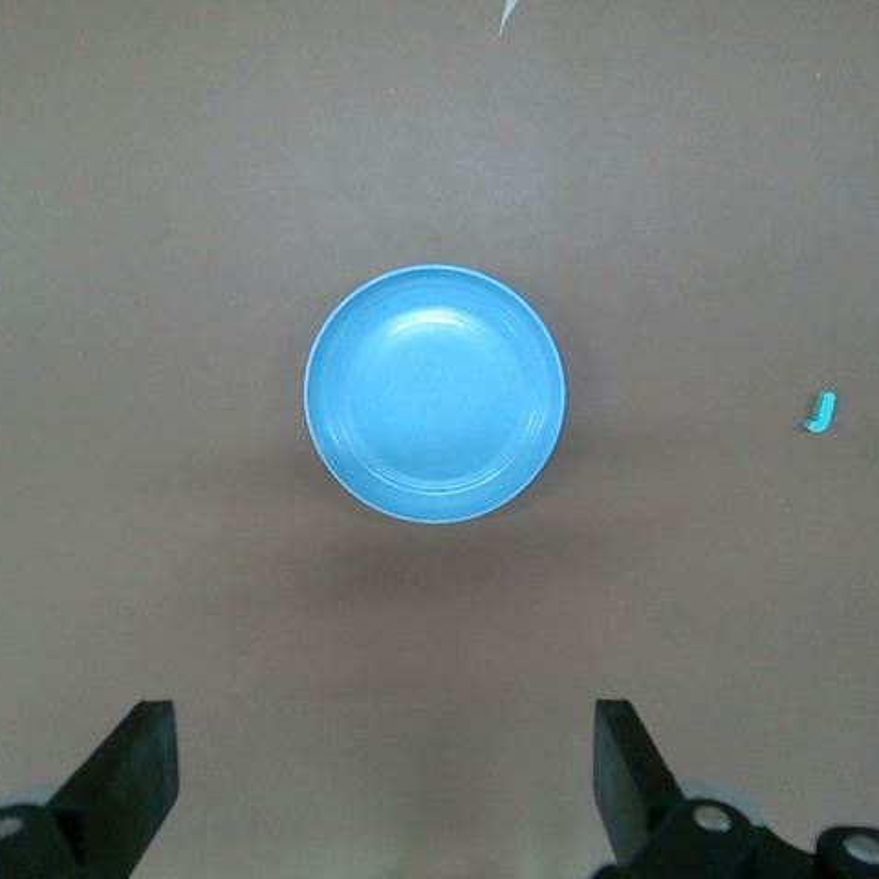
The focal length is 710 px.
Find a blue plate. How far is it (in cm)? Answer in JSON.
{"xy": [433, 376], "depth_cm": 55.1}
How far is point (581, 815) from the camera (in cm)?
63.9
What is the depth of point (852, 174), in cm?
52.1
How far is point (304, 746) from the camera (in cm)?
62.8
